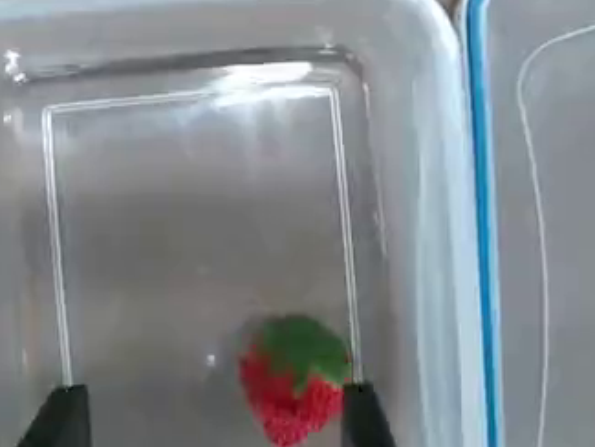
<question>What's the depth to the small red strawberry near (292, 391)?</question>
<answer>8.0 inches</answer>
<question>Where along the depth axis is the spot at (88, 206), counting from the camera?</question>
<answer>8.3 inches</answer>
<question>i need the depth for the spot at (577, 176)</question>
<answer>8.5 inches</answer>
